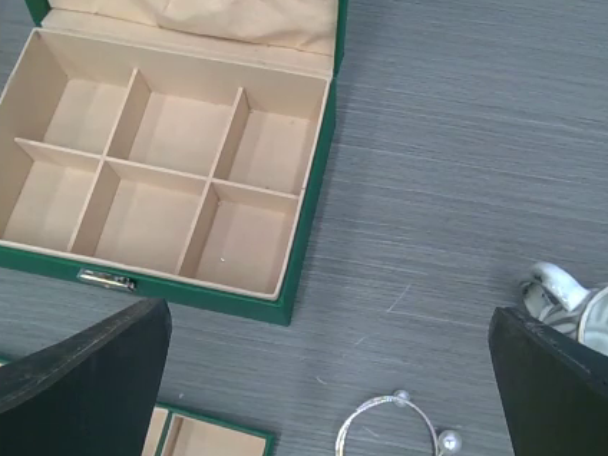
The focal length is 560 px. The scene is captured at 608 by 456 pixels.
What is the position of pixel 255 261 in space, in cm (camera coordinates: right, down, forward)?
(-3.4, 2.5, 41.1)

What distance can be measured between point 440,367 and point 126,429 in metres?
0.296

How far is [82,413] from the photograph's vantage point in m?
0.103

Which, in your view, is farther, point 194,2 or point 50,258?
point 194,2

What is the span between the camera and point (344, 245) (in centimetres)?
41.8

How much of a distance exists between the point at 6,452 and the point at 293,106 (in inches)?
15.08

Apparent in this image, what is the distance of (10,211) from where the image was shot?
1.418 feet

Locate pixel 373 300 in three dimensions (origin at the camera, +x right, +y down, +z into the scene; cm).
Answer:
(5.0, 5.2, 40.2)

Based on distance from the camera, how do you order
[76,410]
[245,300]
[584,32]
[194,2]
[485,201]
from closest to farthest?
[76,410] < [245,300] < [194,2] < [485,201] < [584,32]

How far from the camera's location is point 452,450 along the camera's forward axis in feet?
1.166

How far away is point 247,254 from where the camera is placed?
41.4cm

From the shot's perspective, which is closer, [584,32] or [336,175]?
[336,175]

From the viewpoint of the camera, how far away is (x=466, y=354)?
15.14 inches

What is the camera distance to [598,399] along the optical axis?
8.6cm

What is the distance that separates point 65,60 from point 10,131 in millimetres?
76

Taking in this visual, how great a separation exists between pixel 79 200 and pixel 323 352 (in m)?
0.218

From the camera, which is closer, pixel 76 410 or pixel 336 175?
pixel 76 410

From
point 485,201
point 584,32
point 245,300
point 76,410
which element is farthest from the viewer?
point 584,32

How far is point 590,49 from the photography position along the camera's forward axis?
1.558 feet

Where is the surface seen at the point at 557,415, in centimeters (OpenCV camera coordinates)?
(4.8, 3.5, 10.2)

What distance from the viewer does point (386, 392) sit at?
1.241 ft

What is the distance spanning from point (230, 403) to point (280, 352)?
0.048 metres

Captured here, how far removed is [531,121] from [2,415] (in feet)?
1.478
